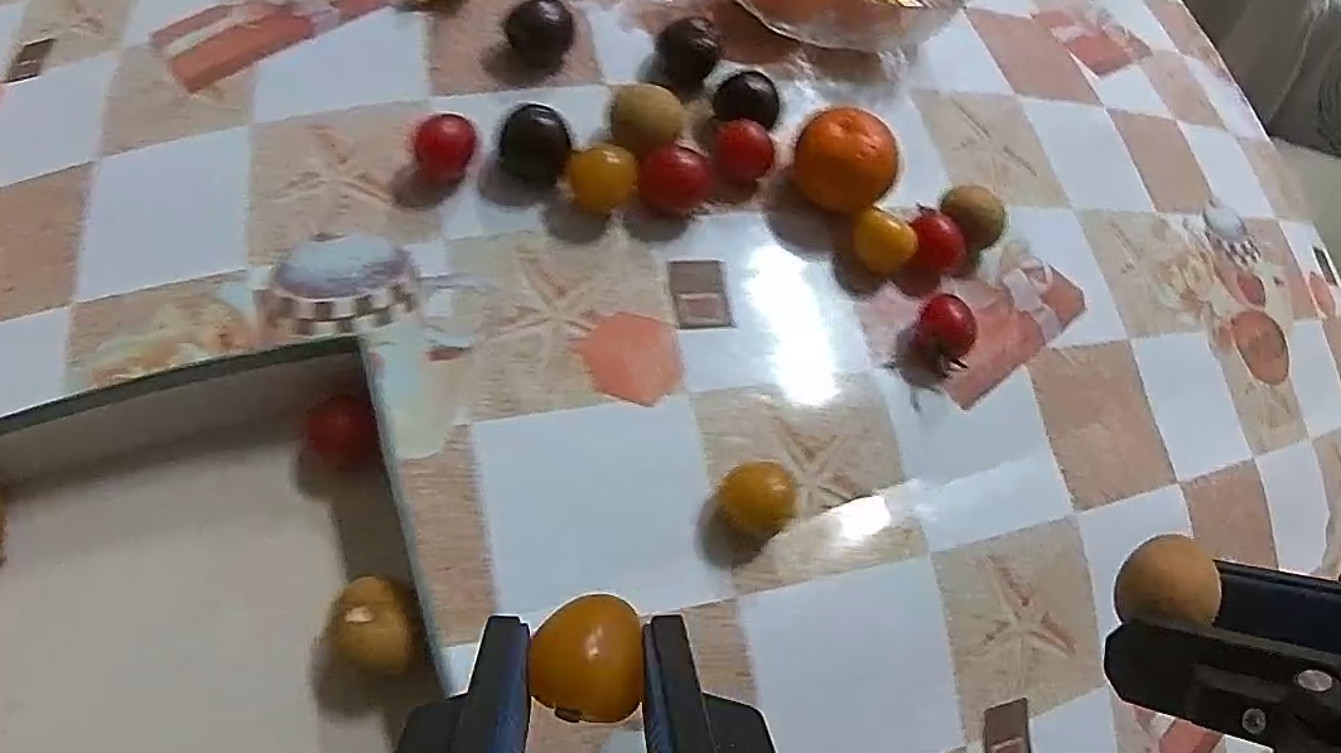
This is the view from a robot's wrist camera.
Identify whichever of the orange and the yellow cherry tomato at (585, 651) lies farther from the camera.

The orange.

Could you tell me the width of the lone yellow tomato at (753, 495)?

Approx. 2.4 cm.

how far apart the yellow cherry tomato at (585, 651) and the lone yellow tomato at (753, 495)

Approx. 11.0 cm.

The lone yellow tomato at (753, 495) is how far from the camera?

Approx. 21.4 cm.

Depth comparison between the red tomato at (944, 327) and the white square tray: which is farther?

The red tomato.

